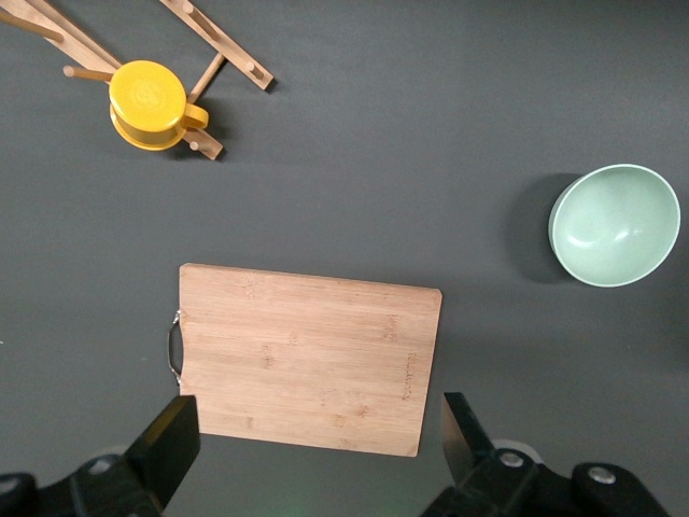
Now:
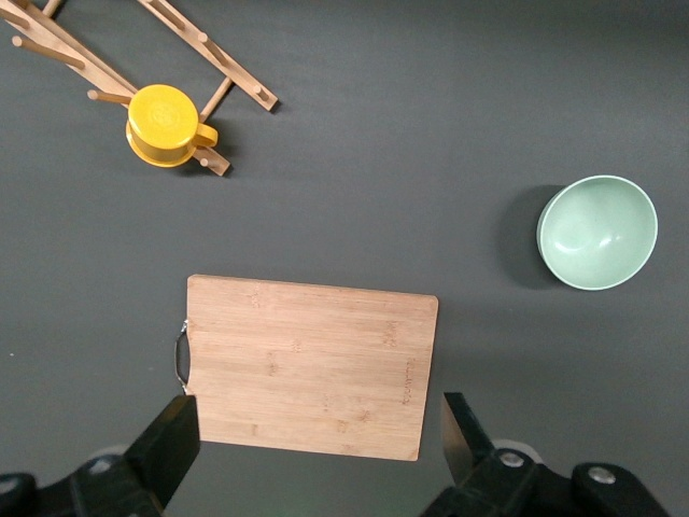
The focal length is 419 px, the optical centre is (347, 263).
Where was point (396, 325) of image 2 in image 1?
[397, 319]
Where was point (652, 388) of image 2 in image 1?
[664, 387]
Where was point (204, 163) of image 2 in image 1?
[193, 146]
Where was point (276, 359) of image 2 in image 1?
[271, 351]
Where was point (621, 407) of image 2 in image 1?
[630, 406]
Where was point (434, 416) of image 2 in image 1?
[434, 413]
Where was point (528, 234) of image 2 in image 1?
[539, 225]
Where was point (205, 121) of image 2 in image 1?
[195, 101]
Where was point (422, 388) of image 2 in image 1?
[423, 384]
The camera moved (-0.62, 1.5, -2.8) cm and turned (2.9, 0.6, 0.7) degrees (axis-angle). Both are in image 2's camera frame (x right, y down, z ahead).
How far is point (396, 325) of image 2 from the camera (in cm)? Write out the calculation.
In image 1: (397, 319)
Lens distortion: small
With the camera's turn undone = (397, 319) rotated by (-2.9, -0.6, -0.7) degrees = (394, 340)
Shift in y = 340 - 325 = 15 px
Pixels from centre = 340 - 263 = 77 px
Depth = (focal length * move down - pixels from centre * move ahead) / shift = (419 * 1.5 - 77 * (-2.8)) / 15 = (628.5 - (-215.6)) / 15 = 844.1 / 15 = 56.3 cm
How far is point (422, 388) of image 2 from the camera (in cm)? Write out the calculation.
In image 1: (423, 384)
Lens distortion: small
With the camera's turn undone = (423, 384) rotated by (-2.9, -0.6, -0.7) degrees = (421, 406)
Shift in y = 406 - 388 = 18 px
Pixels from centre = 406 - 263 = 143 px
Depth = (focal length * move down - pixels from centre * move ahead) / shift = (419 * 1.5 - 143 * (-2.8)) / 18 = (628.5 - (-400.4)) / 18 = 1028.9 / 18 = 57.2 cm
